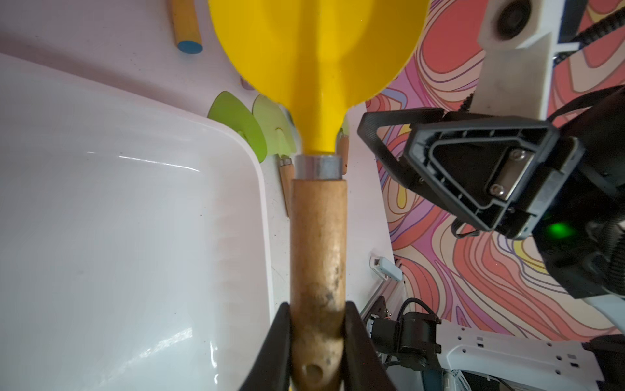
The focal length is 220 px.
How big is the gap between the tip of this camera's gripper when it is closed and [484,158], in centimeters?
13.7

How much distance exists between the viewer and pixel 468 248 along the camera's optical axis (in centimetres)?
59.9

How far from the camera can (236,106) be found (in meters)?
0.279

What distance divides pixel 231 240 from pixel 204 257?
30 millimetres

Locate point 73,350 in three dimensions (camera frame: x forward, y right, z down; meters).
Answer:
(0.151, -0.167, 0.103)

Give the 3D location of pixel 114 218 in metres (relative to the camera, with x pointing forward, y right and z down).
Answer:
(0.177, -0.162, 0.019)

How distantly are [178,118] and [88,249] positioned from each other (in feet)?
0.374

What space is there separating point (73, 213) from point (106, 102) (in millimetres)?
85

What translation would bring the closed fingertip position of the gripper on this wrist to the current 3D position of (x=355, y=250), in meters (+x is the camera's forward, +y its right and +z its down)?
(0.393, 0.093, 0.070)

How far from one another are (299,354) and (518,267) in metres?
0.715

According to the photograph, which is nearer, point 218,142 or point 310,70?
point 310,70

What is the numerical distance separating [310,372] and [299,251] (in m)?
0.034

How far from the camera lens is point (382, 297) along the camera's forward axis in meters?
0.544

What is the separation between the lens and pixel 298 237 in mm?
75

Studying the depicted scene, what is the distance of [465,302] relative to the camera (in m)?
0.622

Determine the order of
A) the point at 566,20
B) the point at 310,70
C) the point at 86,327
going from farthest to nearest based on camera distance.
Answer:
1. the point at 86,327
2. the point at 566,20
3. the point at 310,70

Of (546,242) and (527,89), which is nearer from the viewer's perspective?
(527,89)

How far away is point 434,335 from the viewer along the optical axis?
0.397 m

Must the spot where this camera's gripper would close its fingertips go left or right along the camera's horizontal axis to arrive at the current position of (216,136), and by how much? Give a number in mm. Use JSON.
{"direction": "left", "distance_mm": 86}

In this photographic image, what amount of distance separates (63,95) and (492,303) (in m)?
0.843

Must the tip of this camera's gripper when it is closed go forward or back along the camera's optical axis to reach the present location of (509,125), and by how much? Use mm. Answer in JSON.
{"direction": "forward", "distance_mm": 28}

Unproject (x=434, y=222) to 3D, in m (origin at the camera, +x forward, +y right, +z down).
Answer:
(0.641, 0.354, 0.083)

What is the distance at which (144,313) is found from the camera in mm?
184

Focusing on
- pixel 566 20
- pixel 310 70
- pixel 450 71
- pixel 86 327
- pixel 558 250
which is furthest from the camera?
pixel 450 71

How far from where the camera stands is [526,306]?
54.7 centimetres

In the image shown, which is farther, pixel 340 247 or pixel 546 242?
pixel 546 242

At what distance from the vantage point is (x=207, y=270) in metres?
0.228
